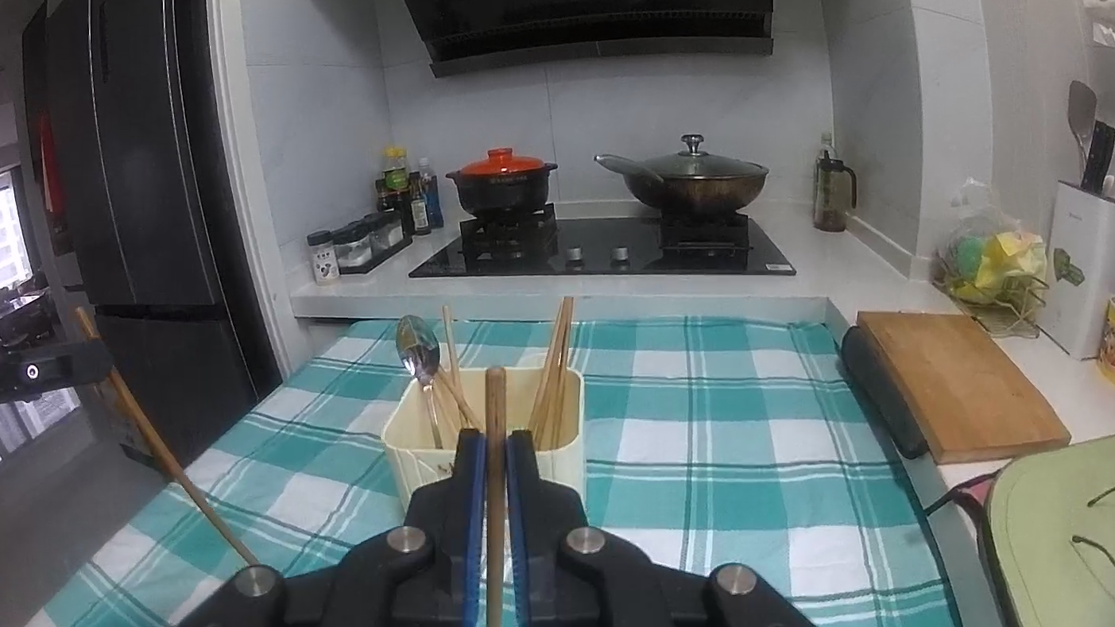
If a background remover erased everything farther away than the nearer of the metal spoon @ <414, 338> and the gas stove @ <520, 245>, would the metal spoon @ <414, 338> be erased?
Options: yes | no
no
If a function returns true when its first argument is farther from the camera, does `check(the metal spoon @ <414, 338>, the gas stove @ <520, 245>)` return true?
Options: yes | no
no
